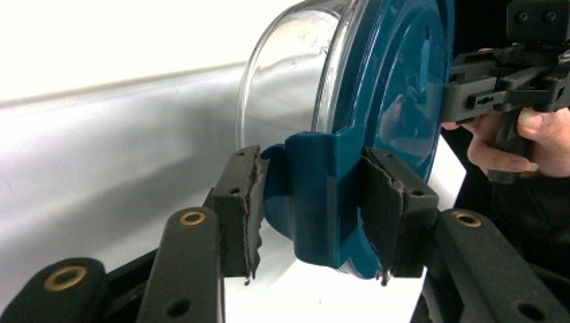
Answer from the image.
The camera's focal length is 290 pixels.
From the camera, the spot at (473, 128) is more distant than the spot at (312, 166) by 17 centimetres.
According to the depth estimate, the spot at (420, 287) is 28 centimetres from the camera.
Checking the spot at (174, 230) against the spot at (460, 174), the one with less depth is the spot at (174, 230).
